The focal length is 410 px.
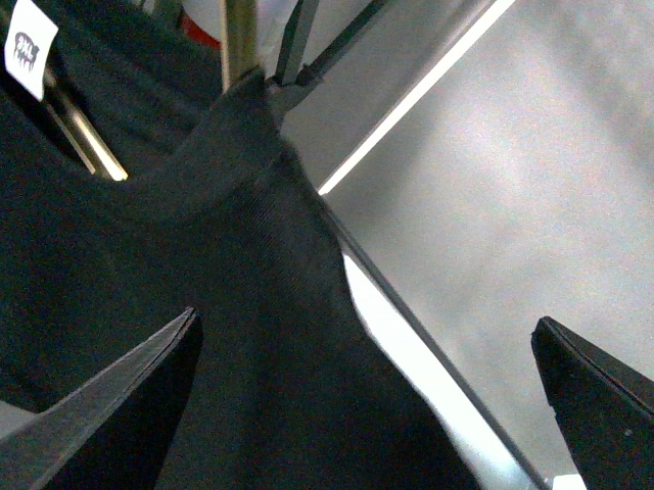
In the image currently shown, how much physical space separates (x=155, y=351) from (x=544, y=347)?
86 mm

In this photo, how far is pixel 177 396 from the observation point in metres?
0.086

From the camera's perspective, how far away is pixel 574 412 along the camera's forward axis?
0.084 m

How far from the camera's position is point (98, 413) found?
2.50 inches

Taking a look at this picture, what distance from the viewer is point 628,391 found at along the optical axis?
0.071 meters

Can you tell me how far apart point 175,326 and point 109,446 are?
1.10 inches

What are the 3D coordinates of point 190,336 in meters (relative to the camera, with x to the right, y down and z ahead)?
(-0.030, 0.019, 0.091)

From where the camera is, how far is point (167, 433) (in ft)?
0.276

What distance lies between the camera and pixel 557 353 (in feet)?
0.293

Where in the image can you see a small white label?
(30, 46)

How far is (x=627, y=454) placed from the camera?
0.071 meters

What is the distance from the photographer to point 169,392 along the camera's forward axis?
8.2 cm

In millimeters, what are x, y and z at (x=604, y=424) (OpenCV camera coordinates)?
(53, 33, 76)
